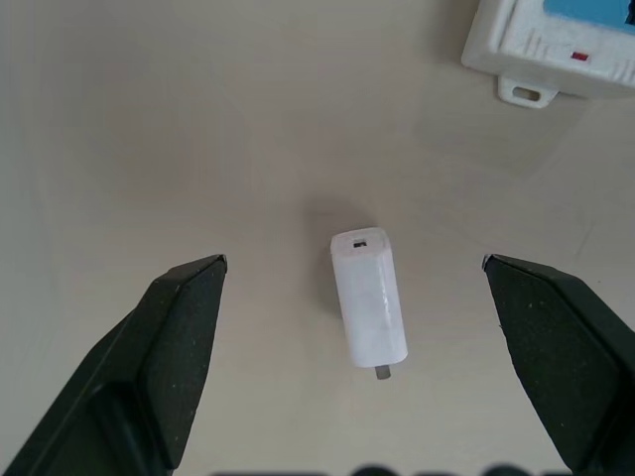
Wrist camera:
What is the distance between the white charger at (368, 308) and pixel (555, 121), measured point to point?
0.100 m.

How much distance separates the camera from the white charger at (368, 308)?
0.143 m.

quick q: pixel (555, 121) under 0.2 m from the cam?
Yes.

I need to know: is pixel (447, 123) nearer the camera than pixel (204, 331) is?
No.

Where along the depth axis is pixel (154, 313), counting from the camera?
0.068 m.

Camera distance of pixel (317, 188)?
0.162 m.

